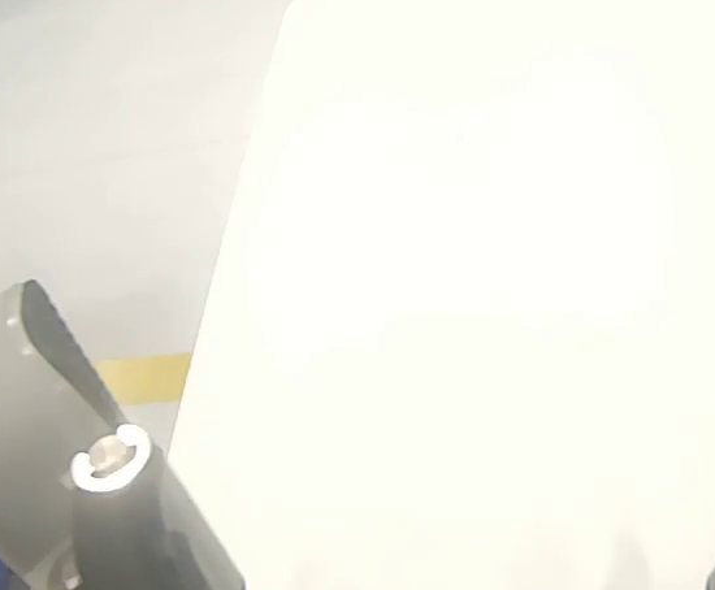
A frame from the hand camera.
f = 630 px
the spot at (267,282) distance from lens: 0.35 m.
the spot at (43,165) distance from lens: 1.91 m.
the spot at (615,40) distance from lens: 0.39 m.
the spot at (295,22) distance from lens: 0.51 m.
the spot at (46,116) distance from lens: 2.06 m.
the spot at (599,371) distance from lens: 0.26 m.
